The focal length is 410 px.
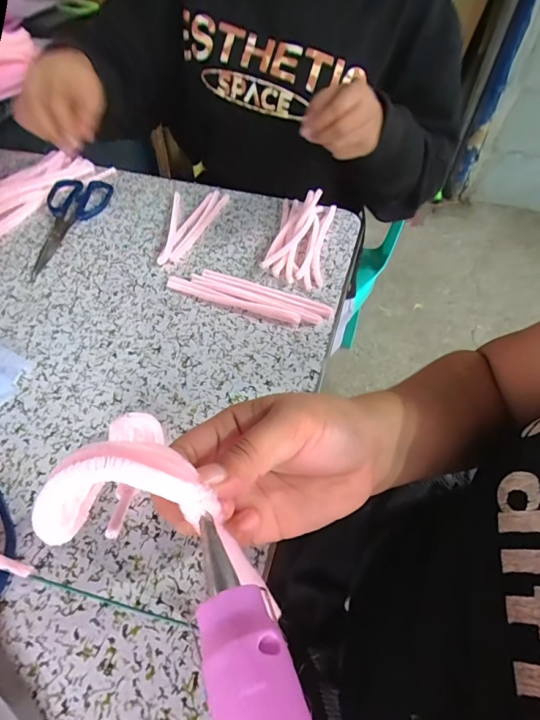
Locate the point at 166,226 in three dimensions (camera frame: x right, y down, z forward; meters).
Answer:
(-0.123, -0.159, 0.485)

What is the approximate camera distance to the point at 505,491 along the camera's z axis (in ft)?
0.62

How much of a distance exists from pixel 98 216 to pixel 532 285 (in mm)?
1452

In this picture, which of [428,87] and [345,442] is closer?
[345,442]

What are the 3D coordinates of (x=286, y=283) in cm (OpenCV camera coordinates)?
(1.8, -8.0, 42.8)

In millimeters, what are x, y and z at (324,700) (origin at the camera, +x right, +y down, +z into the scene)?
(42, 261, 310)

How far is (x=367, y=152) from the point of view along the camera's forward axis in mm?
407

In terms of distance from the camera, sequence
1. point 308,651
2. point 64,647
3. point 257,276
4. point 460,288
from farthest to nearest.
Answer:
point 460,288 > point 257,276 > point 308,651 > point 64,647

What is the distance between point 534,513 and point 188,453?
14.8 centimetres

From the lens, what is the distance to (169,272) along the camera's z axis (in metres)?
0.44

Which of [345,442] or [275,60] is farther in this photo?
[275,60]

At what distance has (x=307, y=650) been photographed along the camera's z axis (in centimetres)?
34.9

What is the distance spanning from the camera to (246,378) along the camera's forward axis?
35.5 centimetres

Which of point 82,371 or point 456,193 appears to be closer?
point 82,371

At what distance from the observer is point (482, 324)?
130.2 cm

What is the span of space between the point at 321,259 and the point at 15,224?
14.46 inches

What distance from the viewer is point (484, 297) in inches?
54.96

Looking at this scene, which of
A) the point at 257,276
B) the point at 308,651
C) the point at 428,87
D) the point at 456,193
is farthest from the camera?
the point at 456,193

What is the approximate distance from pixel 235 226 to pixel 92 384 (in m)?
0.26

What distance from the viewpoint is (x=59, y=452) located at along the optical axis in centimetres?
31.0

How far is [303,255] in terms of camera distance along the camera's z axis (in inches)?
18.02

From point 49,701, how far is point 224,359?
0.25 metres

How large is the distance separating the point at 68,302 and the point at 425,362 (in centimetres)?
104.2
